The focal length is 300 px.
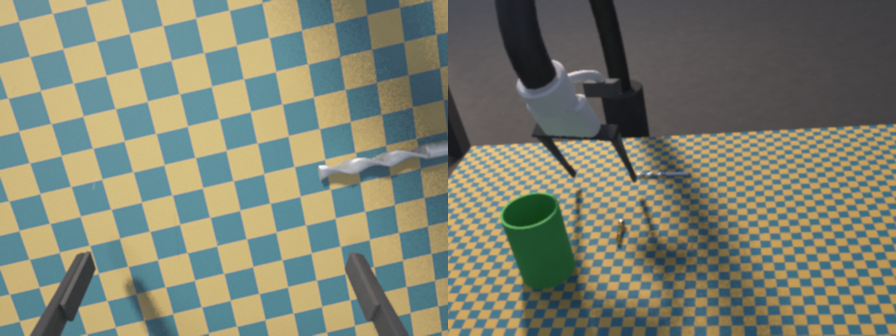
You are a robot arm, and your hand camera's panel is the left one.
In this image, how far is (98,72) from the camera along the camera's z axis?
12.3 centimetres

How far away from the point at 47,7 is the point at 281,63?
9.5cm

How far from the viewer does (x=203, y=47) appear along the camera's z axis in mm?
123

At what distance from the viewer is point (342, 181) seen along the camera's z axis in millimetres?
134

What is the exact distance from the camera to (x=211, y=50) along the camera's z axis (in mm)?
123

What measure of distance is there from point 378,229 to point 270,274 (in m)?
0.05

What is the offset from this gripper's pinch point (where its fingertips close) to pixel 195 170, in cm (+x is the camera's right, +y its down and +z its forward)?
(-1.1, -3.6, 1.0)

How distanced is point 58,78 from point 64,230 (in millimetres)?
65

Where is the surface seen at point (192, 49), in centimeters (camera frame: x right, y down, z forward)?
(-1.3, -4.8, 12.3)

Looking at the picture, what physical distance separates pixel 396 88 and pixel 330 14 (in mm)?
42

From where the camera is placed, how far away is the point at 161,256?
13.6cm

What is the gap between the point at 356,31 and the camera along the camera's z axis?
0.12 metres

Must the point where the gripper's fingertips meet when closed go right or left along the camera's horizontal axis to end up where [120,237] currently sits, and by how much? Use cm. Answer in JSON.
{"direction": "left", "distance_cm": 4.5}

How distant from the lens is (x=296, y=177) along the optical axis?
0.13m

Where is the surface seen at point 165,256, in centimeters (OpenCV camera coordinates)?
(-2.6, 4.0, 13.6)

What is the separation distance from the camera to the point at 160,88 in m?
0.12

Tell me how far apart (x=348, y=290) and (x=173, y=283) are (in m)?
0.08

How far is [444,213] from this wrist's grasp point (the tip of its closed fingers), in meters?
0.10

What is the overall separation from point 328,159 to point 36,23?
132 millimetres

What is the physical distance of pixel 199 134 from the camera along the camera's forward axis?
12.8 centimetres

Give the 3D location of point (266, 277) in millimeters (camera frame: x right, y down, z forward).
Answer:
(20, 51, 139)
